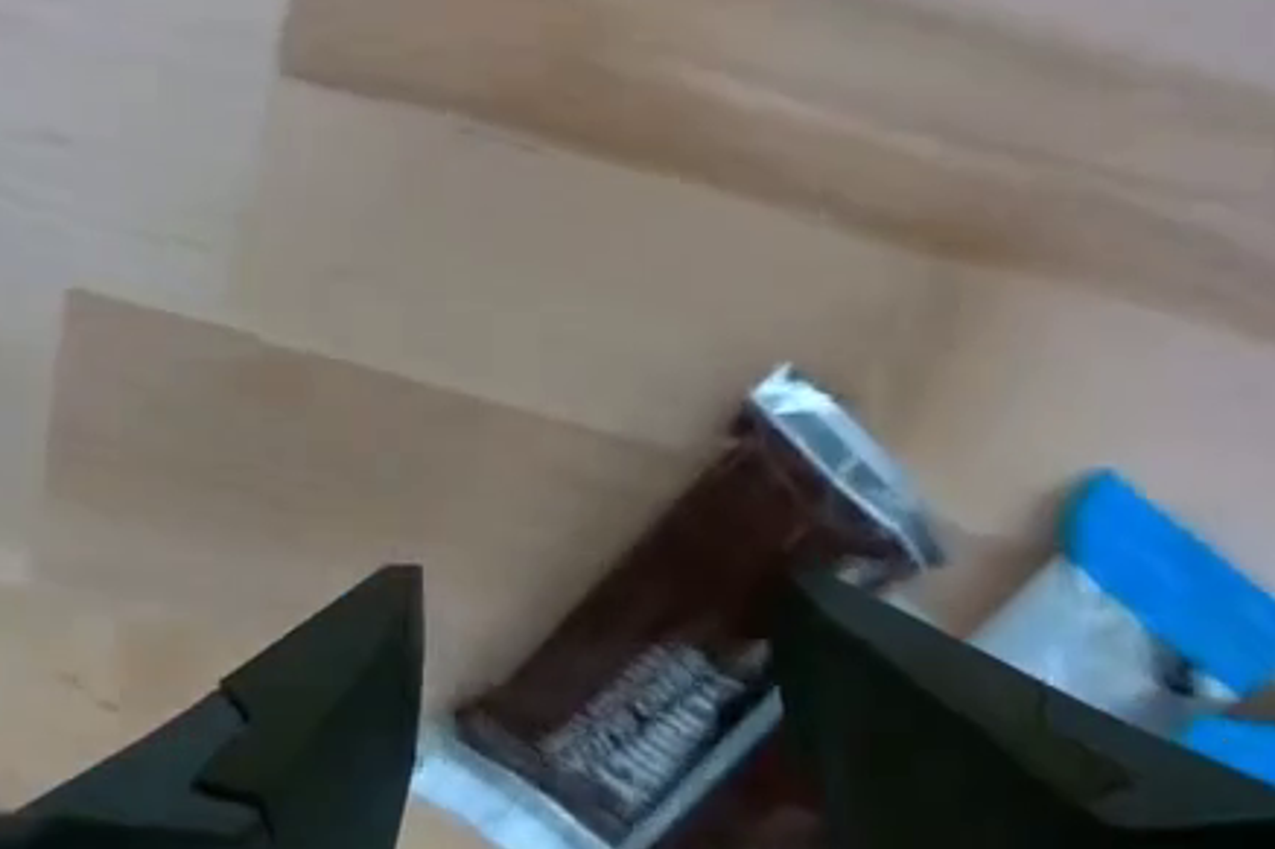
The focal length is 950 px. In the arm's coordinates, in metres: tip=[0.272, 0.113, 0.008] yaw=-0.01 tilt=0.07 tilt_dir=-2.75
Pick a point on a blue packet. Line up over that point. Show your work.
Blue packet: pixel (1174, 602)
Spot straight below the gripper: (626, 579)
Gap right in the picture ≈ 0.068 m
Gap up in the picture ≈ -0.001 m
Picture right, in the arm's axes = (cos(yaw), sin(yaw)) = (cos(-0.01), sin(-0.01)) = (1.000, -0.010)
Picture up, in the arm's axes = (-sin(yaw), cos(yaw)) = (0.010, 1.000)
Move = gap right × picture right + gap up × picture up = 0.068 × (1.000, -0.010) + (-0.001) × (0.010, 1.000) = (0.068, -0.002) m
Target = tip + move = (0.272, 0.113) + (0.068, -0.002) = (0.340, 0.111) m
Length of the move = √(0.068² + (-0.002)²) = 0.068 m
Lined up to begin with (within 0.02 m)? 0.068 ≥ 0.02, so no
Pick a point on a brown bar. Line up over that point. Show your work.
Brown bar: pixel (663, 672)
Spot straight below the gripper: (626, 579)
Gap right in the picture ≈ 0.005 m
Gap up in the picture ≈ -0.011 m
Picture right, in the arm's axes = (cos(yaw), sin(yaw)) = (cos(-0.01), sin(-0.01)) = (1.000, -0.010)
Picture up, in the arm's axes = (-sin(yaw), cos(yaw)) = (0.010, 1.000)
Move = gap right × picture right + gap up × picture up = 0.005 × (1.000, -0.010) + (-0.011) × (0.010, 1.000) = (0.005, -0.011) m
Target = tip + move = (0.272, 0.113) + (0.005, -0.011) = (0.277, 0.102) m
Length of the move = √(0.005² + (-0.011)²) = 0.012 m
Lined up to begin with (within 0.02 m)? 0.012 < 0.02, so yes
